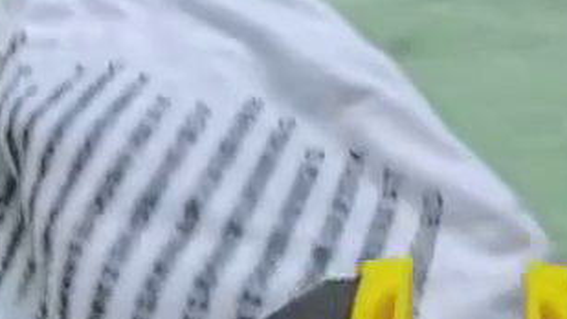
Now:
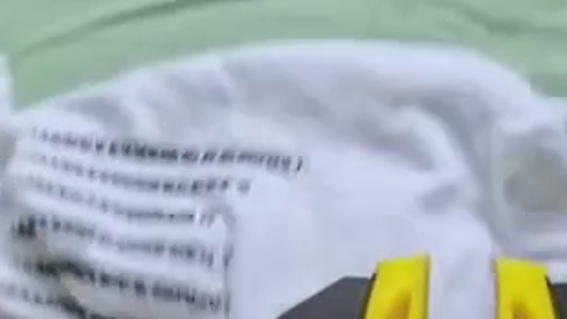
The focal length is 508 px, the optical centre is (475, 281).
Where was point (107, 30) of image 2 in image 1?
out of view
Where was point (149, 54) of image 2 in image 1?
out of view
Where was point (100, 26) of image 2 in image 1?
out of view
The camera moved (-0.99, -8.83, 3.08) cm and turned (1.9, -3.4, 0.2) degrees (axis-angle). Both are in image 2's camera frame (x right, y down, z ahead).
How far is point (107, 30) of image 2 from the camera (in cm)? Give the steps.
In image 1: out of view, so can't triangulate
Estimated depth ≈ 33.0 cm
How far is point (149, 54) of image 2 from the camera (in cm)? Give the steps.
In image 1: out of view, so can't triangulate
Estimated depth ≈ 32.9 cm
